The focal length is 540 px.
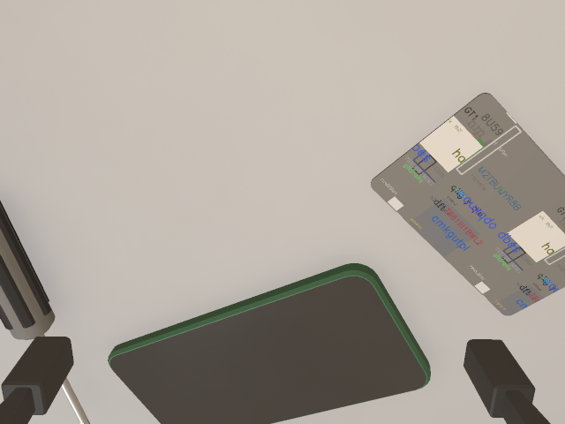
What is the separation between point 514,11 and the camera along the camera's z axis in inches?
6.74

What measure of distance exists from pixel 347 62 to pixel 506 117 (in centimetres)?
5.8

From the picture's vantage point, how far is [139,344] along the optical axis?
27.2 cm

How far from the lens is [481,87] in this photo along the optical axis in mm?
185

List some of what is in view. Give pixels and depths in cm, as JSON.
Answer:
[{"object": "phone", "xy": [277, 354], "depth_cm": 25.6}, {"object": "card", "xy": [498, 208], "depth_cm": 20.6}, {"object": "screwdriver", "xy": [5, 272], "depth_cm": 24.4}]

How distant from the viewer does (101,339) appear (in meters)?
0.286

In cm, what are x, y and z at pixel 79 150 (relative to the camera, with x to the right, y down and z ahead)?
(-8.6, -2.6, 22.7)

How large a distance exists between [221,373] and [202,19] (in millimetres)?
168

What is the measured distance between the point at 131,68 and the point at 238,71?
4.2cm

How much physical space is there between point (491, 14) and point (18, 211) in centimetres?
21.4

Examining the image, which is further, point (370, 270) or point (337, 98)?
point (370, 270)

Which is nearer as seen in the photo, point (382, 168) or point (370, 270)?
point (382, 168)

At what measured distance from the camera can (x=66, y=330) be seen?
28.7 centimetres

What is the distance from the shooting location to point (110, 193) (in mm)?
236

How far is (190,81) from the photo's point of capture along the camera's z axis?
202mm

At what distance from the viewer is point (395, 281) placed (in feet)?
0.763

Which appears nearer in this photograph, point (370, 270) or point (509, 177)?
point (509, 177)

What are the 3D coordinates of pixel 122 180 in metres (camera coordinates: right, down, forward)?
(-0.069, -0.013, 0.231)
